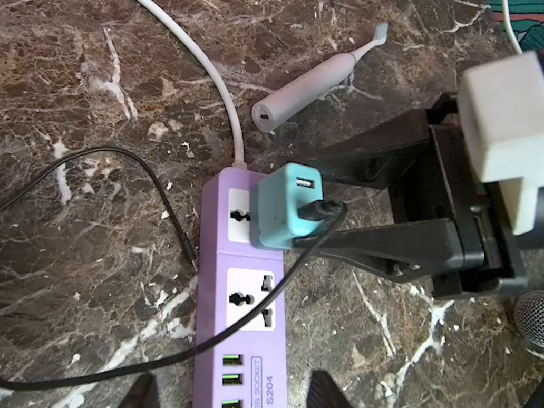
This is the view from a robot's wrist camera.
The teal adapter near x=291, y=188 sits 0.121 m from the gripper's fingertips.
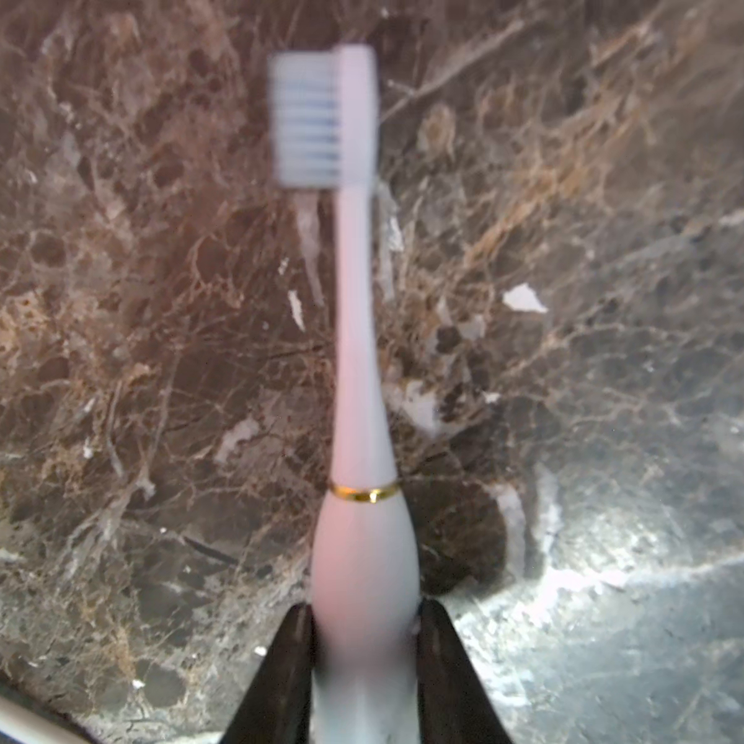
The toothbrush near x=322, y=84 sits 0.108 m from the gripper's fingertips.
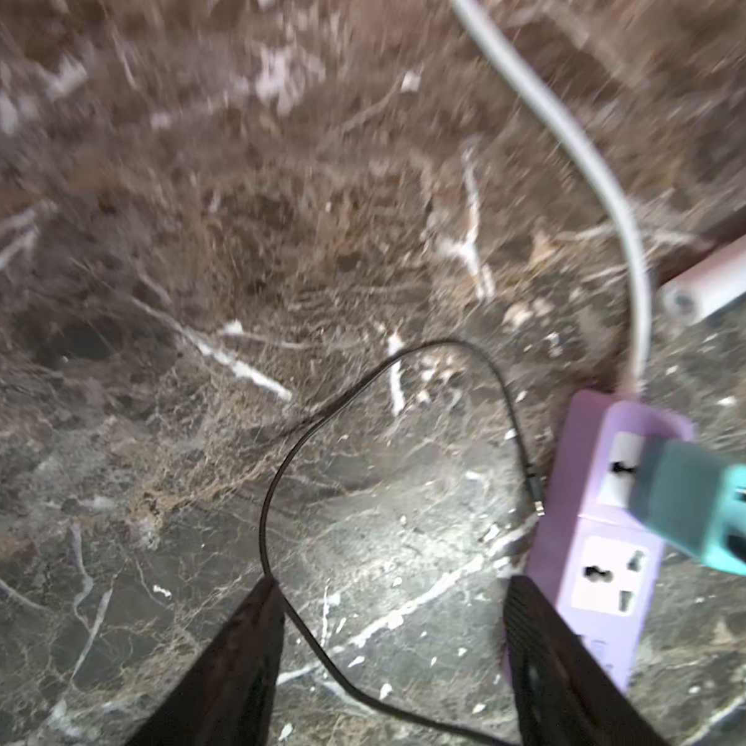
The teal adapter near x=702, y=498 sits 0.140 m from the gripper's fingertips.
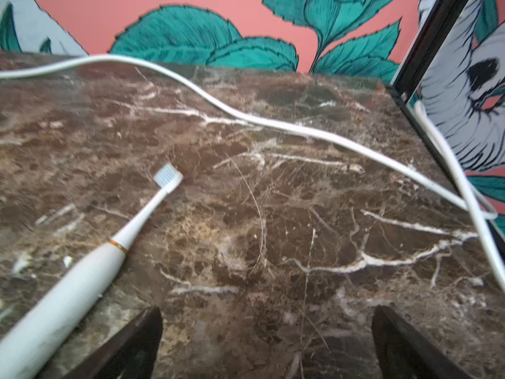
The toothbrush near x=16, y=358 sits 0.142 m from the gripper's fingertips.
